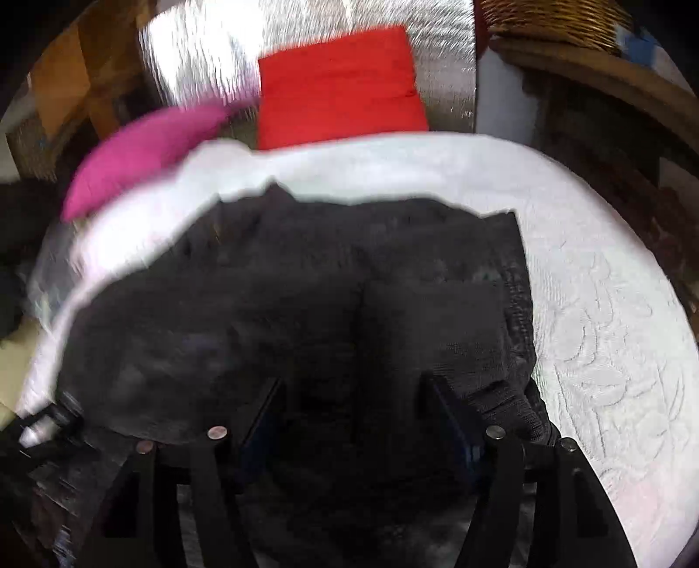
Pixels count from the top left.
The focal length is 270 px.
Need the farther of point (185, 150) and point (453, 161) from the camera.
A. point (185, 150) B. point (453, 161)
A. point (185, 150)
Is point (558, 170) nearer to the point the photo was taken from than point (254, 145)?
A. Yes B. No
A. Yes
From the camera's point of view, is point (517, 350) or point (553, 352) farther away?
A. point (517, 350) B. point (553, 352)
B. point (553, 352)
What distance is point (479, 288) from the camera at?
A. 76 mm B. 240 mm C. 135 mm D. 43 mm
C. 135 mm
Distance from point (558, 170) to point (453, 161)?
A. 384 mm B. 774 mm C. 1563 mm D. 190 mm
D. 190 mm
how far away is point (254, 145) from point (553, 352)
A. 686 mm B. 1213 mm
A. 686 mm
